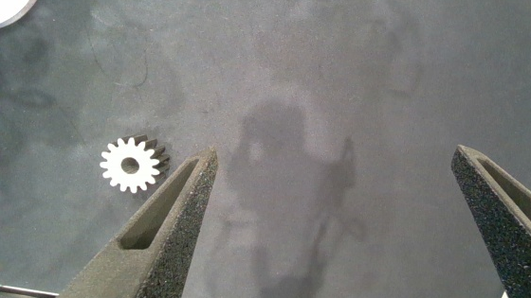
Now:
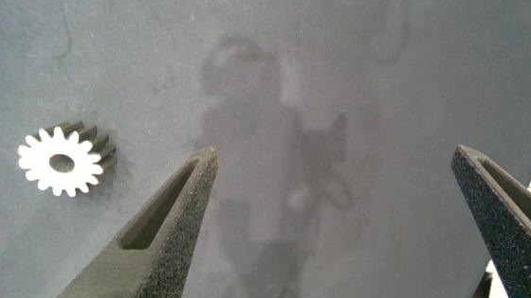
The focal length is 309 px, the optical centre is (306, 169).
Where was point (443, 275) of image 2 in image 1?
[458, 296]
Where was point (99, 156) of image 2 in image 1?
[157, 161]
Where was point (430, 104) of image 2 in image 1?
[436, 129]
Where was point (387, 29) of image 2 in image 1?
[395, 66]
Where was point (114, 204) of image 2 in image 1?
hidden
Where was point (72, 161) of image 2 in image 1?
[137, 164]
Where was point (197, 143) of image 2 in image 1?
[234, 156]
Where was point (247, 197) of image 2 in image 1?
[273, 205]
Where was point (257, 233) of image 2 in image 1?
[280, 239]
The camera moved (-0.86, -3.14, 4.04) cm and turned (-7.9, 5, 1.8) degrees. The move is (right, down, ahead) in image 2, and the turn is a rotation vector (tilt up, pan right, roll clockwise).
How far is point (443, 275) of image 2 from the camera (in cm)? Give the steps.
Same point in image 1: (458, 296)
Lens distortion: small
Without the rotation = (458, 296) rotated by (7.9, -5, -1.8) degrees = (423, 241)
Shift in y = 241 − 275 = -34 px
Pixels from centre = 241 − 169 = 72 px
Depth = (focal length × move down − pixels from centre × move ahead) / shift = (309 × (-3.14) − 72 × 4.04) / (-34) = (-970.26 − 290.88) / (-34) = -1261.14 / (-34) = 37.1 cm
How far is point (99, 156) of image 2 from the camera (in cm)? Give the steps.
Same point in image 1: (157, 161)
Lens distortion: small
Without the rotation = (157, 161) rotated by (7.9, -5, -1.8) degrees = (119, 122)
Shift in y = 122 − 156 = -34 px
Pixels from centre = 122 − 169 = -47 px
Depth = (focal length × move down − pixels from centre × move ahead) / shift = (309 × (-3.14) − (-47) × 4.04) / (-34) = (-970.26 − (-189.88)) / (-34) = -780.38 / (-34) = 23.0 cm
